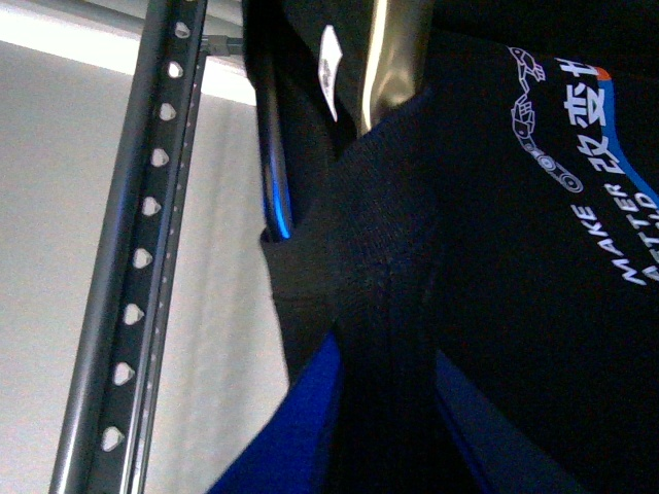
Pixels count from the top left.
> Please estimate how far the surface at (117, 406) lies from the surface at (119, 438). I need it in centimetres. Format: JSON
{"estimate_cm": 3.0}
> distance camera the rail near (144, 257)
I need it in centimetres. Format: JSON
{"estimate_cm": 40.7}
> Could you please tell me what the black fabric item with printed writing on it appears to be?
It appears to be a black shirt.
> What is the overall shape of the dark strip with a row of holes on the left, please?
Long, narrow and straight
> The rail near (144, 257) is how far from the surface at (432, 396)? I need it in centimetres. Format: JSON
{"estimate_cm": 39.1}
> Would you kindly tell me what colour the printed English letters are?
The printed English letters are white.
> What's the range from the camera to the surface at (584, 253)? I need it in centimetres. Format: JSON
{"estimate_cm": 23.3}
